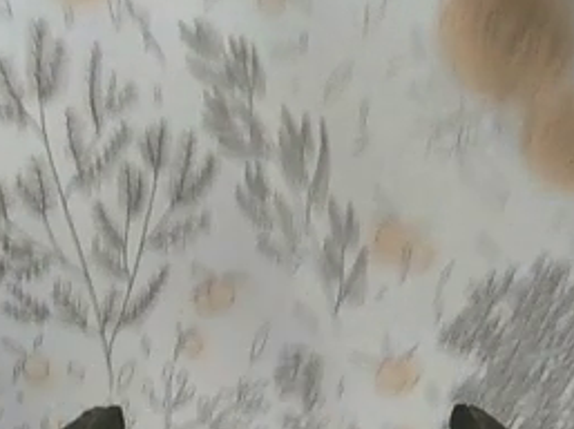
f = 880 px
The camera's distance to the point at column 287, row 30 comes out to 29.0cm.
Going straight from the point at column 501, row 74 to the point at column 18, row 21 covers 15.7cm.
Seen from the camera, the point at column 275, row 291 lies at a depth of 29.9cm.
